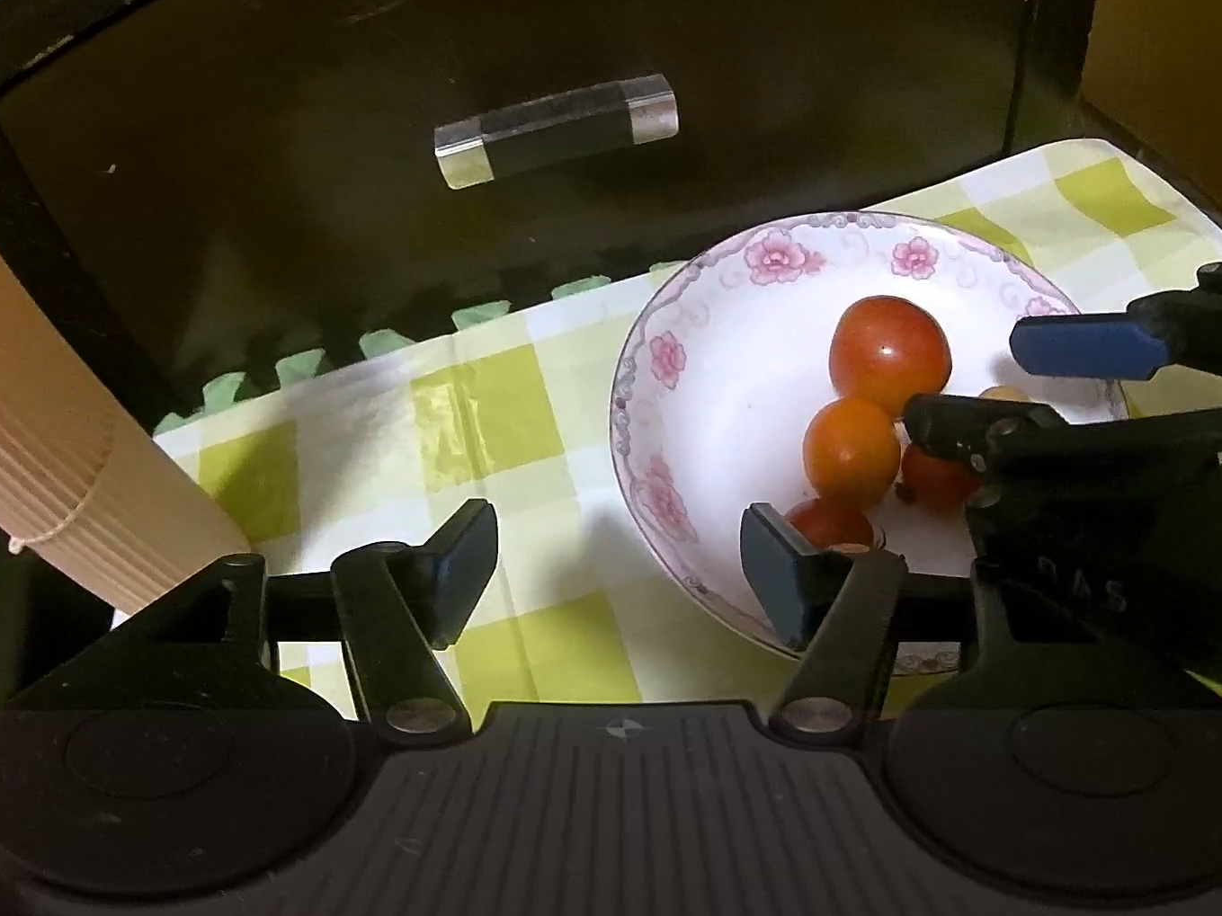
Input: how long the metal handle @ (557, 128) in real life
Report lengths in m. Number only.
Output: 0.089
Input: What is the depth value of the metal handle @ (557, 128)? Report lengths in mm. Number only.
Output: 232
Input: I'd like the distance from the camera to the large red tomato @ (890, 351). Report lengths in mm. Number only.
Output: 207
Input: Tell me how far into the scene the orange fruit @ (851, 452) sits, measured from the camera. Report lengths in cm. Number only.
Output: 19.7
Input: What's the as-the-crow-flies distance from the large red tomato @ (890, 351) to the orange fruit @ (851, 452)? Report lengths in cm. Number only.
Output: 3.7
